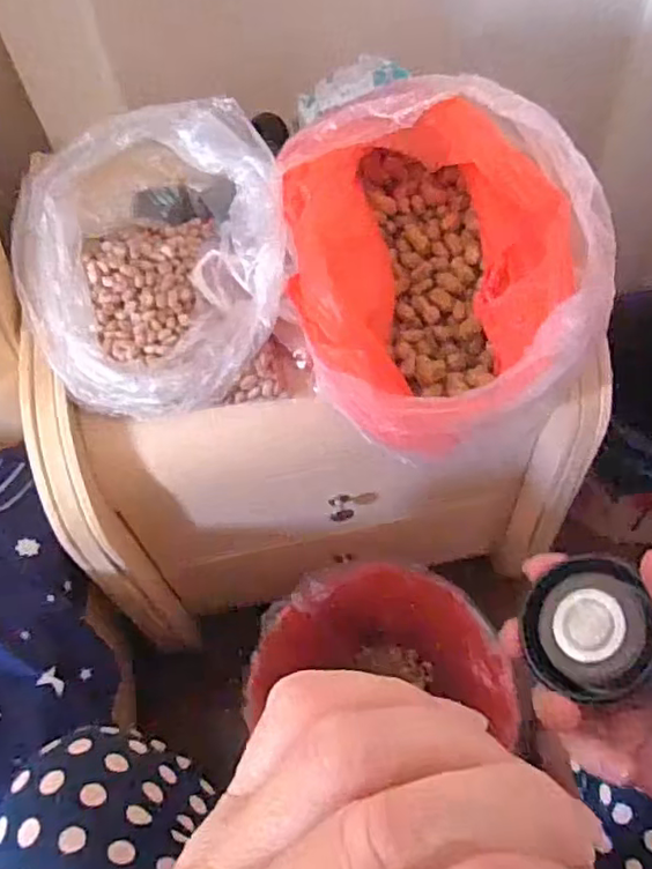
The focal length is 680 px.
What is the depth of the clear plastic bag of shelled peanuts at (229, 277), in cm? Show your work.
Edge pixels: (147, 106), (147, 415)
True size ~ 23.3 cm
Size in the image = 415 - 106 = 309 px
Depth = focal length * true size / size in the image = 680 * 23.3 / 309 = 51.3 cm
